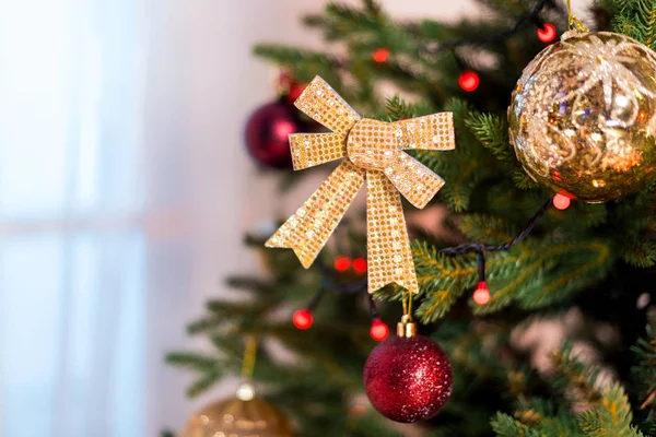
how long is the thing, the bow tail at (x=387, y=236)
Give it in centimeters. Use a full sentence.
Lengthwise, the bow tail at (x=387, y=236) comes in at around 6.9 centimeters.
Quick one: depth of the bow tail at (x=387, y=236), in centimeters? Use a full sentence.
The bow tail at (x=387, y=236) has a depth from the camera of 59.1 centimeters.
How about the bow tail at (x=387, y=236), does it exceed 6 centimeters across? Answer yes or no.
No
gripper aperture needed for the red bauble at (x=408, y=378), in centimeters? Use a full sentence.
The real-world width of the red bauble at (x=408, y=378) is close to 5.3 centimeters.
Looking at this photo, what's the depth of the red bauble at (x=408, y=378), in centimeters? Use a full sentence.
The red bauble at (x=408, y=378) appears at a camera distance of 57.3 centimeters.
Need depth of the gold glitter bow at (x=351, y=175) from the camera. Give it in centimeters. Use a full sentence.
The gold glitter bow at (x=351, y=175) appears at a camera distance of 59.8 centimeters.
